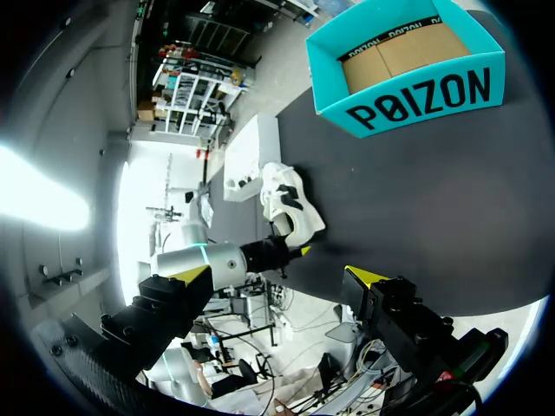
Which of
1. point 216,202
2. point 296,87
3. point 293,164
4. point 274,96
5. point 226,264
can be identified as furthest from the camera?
point 274,96

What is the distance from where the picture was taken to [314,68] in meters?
0.34

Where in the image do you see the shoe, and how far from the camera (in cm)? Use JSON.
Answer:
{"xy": [290, 204], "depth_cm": 47.8}

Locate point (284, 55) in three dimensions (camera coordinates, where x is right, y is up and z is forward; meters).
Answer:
(0.077, 2.307, 2.150)

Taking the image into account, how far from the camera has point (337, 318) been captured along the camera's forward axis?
4.136 ft

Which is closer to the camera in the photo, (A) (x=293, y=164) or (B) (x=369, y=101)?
(B) (x=369, y=101)

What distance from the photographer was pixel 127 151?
143.63 inches

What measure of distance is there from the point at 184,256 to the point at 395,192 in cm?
45.2

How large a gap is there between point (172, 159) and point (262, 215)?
16.040 ft

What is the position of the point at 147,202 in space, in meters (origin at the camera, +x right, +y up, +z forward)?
(-3.445, 0.049, 3.944)

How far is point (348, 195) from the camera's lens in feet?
1.45

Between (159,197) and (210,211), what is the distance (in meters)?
3.68

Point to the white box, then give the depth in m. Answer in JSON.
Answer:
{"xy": [247, 159], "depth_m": 0.812}

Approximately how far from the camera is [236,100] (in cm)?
357.7

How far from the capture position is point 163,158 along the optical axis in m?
4.34

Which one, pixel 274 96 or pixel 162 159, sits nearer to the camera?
pixel 274 96

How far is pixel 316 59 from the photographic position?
0.35m

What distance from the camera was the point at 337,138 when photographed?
0.47m

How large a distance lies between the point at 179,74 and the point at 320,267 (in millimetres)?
3652
